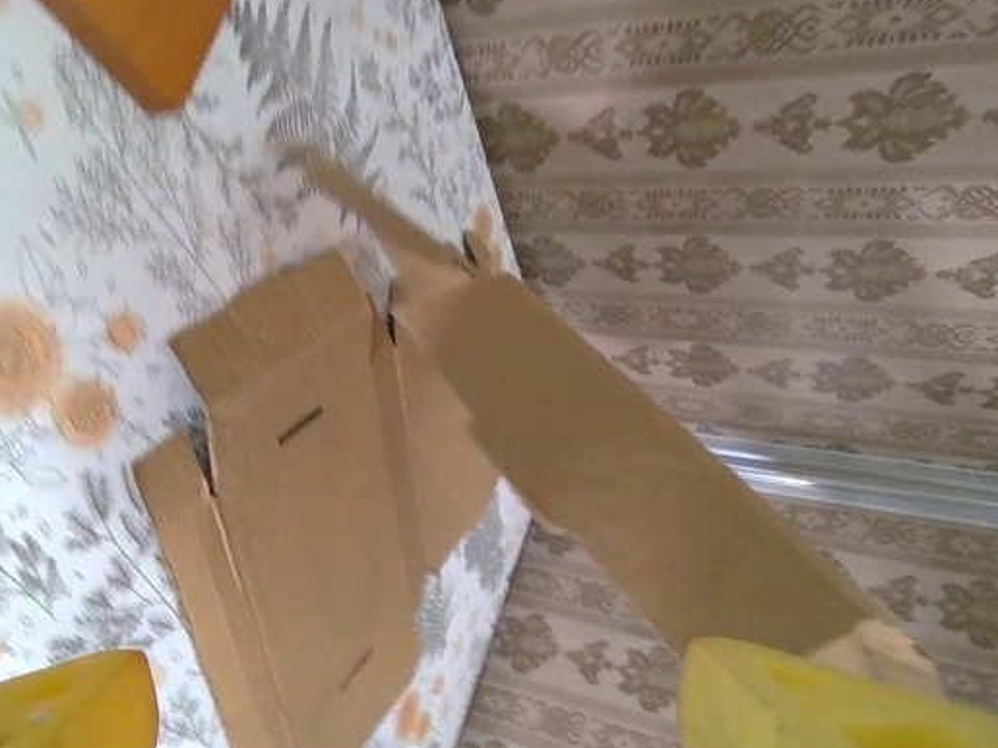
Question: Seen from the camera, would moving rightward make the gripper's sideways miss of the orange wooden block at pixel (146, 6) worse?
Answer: yes

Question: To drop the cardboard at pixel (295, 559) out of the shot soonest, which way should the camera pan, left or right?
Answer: right

